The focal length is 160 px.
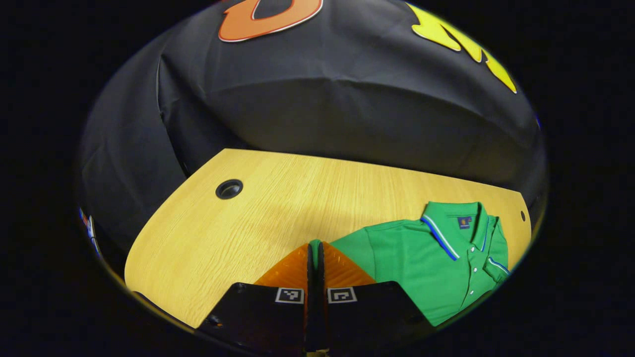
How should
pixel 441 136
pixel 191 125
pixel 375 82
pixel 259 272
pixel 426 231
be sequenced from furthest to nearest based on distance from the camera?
pixel 191 125, pixel 441 136, pixel 375 82, pixel 426 231, pixel 259 272

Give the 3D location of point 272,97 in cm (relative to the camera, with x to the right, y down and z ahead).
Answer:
(-8.0, -17.6, 24.6)

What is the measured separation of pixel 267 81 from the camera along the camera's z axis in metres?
0.222

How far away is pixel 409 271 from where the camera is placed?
12.2 centimetres

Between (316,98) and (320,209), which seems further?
(316,98)

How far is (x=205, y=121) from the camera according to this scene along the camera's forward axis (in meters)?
0.311

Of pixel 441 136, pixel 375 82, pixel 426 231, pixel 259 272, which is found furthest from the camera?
pixel 441 136

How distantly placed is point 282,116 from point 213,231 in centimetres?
25.0

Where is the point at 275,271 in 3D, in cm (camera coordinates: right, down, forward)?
(-2.8, 7.0, 9.1)

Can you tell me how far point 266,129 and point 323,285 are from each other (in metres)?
0.317

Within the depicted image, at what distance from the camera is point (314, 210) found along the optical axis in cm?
20.5

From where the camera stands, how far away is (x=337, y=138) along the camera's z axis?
28.1 centimetres

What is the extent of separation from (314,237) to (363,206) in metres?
0.084

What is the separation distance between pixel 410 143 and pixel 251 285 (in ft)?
1.010

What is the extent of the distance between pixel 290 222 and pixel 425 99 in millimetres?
291

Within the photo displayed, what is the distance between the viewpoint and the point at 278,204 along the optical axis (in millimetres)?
214

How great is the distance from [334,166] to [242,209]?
0.180 m

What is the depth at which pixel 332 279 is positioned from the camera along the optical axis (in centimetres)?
8.3

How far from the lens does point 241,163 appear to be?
30.0 cm

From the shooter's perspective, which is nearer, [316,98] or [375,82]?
[375,82]

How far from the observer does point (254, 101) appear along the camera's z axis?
25.6 centimetres

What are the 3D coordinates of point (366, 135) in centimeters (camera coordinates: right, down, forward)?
(9.0, -9.4, 26.1)
